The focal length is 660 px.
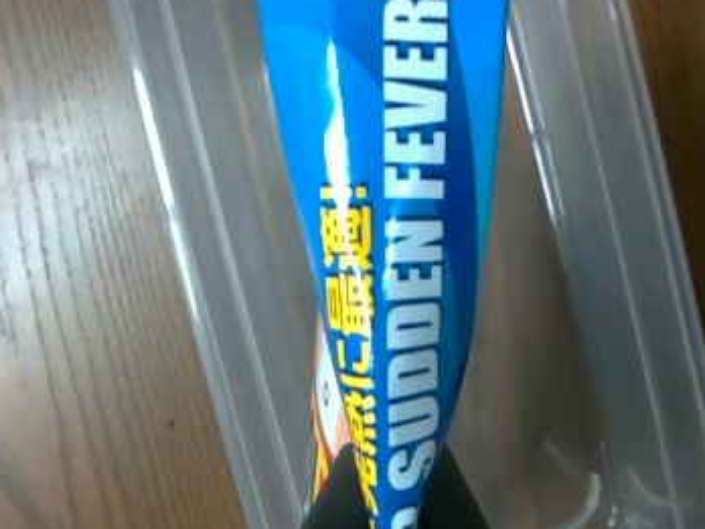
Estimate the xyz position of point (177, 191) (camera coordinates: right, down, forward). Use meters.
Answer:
(-0.073, -0.031, 0.281)

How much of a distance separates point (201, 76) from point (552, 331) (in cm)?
18.1

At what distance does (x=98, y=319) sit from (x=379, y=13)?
0.256 metres

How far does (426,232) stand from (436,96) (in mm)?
13

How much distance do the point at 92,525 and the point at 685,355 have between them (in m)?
0.268

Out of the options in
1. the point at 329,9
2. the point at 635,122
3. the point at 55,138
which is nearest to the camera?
the point at 329,9

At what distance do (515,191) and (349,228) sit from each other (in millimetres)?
216

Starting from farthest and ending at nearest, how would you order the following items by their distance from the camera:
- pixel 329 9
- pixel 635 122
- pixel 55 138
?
pixel 55 138 → pixel 635 122 → pixel 329 9

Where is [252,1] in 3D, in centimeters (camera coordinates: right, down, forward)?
(-4.1, -10.9, 27.2)

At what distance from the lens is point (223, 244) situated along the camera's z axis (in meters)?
0.281

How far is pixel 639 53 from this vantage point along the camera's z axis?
0.261 meters

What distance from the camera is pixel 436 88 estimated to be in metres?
0.064

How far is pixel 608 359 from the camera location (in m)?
0.272

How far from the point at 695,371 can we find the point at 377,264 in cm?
25.3

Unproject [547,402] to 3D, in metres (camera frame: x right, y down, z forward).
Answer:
(0.084, 0.059, 0.276)

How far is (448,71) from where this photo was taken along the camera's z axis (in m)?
0.064

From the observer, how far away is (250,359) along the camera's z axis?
11.20 inches

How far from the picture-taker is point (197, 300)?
0.284m

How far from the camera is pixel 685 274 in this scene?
267 mm

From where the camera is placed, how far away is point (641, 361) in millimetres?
271

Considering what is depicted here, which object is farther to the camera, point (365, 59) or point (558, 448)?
point (558, 448)

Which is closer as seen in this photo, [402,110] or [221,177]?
[402,110]

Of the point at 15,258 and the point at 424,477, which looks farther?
the point at 15,258
